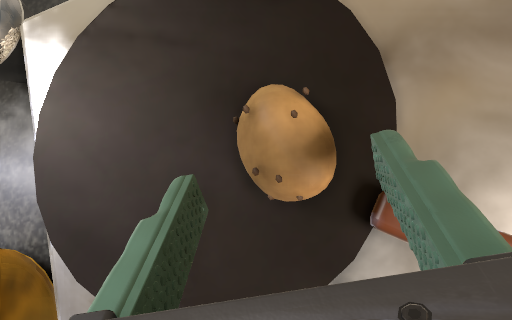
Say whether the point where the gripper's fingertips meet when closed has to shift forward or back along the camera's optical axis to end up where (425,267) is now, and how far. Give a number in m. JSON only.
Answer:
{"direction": "back", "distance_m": 0.058}

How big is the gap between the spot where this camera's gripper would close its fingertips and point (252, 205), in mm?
54

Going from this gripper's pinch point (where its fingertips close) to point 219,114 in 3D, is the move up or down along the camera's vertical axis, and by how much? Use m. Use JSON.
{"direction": "up", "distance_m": 0.033}

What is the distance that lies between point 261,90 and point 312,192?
0.058 metres

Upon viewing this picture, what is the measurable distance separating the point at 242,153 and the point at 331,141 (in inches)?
1.75

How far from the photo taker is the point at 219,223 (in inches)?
7.98

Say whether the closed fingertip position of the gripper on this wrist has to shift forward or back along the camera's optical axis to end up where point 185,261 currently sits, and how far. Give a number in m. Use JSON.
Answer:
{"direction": "back", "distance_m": 0.026}

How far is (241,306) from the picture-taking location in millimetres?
65

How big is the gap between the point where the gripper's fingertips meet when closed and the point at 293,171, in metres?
0.009

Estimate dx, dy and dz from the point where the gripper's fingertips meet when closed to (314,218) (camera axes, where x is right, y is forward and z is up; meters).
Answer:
(0.019, 0.040, -0.025)

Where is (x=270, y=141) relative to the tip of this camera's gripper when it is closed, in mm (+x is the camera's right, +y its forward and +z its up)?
(-5, 11, 15)

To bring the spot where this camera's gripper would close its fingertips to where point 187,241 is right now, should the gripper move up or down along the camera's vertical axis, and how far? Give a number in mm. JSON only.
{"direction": "down", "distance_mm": 24}

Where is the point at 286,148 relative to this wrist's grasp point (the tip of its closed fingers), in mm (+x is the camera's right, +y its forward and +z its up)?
(2, 8, 11)

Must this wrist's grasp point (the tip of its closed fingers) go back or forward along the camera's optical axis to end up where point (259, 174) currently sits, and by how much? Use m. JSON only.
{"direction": "forward", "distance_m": 0.021}

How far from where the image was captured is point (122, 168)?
22.2 centimetres

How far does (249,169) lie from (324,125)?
0.043 m

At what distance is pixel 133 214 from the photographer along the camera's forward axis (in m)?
0.215

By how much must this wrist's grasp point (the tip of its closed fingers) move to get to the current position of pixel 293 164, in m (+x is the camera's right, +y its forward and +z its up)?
(0.005, 0.007, 0.004)

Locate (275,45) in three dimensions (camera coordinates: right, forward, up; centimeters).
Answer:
(1.2, 21.4, 6.8)

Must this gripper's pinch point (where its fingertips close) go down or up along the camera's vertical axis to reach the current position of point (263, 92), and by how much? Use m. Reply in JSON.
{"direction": "up", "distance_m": 0.040}
